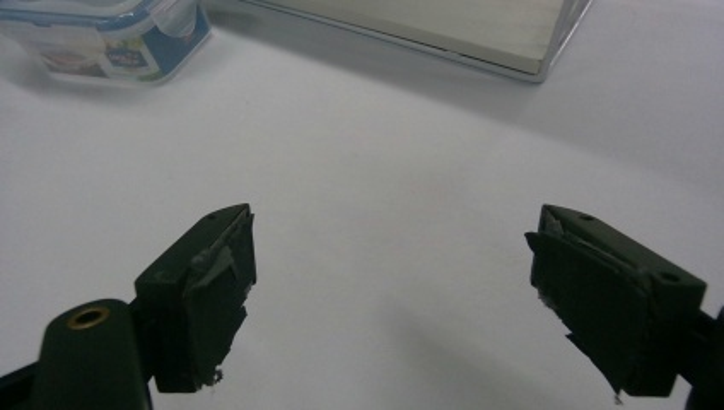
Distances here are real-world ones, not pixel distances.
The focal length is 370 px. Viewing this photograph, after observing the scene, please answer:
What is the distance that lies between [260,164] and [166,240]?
0.202 feet

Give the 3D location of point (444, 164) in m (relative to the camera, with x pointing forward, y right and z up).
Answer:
(0.198, 0.045, 0.021)

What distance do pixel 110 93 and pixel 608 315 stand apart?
1.013 feet

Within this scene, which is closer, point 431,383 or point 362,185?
point 431,383

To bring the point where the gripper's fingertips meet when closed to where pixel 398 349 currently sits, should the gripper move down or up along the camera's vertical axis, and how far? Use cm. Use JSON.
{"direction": "down", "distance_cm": 5.1}

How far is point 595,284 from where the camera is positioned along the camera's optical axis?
0.073 meters

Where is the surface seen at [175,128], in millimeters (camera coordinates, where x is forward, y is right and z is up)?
(231, -116, 47)

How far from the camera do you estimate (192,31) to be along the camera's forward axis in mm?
267

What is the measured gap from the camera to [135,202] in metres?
0.198

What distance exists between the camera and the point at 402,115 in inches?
8.78

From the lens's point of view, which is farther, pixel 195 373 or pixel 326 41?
pixel 326 41

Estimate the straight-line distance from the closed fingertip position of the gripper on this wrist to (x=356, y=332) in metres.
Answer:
0.061

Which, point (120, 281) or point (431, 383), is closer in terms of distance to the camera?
point (431, 383)

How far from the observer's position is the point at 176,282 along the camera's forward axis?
0.064 meters

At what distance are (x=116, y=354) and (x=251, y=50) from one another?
0.267 metres

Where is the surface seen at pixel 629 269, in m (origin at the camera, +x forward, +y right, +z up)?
(0.066, 0.048, -0.012)

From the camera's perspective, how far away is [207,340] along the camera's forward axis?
72 millimetres

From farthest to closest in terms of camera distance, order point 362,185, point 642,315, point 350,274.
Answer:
1. point 362,185
2. point 350,274
3. point 642,315

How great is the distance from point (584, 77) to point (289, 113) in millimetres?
185

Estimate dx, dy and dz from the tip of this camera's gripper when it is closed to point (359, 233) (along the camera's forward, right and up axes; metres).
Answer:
(0.066, -0.010, -0.007)

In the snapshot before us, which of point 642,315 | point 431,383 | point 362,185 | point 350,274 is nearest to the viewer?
point 642,315

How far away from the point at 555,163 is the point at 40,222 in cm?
27.2

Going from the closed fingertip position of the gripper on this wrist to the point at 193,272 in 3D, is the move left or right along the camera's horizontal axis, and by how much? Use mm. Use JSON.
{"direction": "left", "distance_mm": 40}

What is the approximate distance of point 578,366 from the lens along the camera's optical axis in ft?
0.454

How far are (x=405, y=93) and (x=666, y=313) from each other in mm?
195

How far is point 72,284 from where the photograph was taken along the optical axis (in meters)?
0.171

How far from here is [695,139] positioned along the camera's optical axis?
193mm
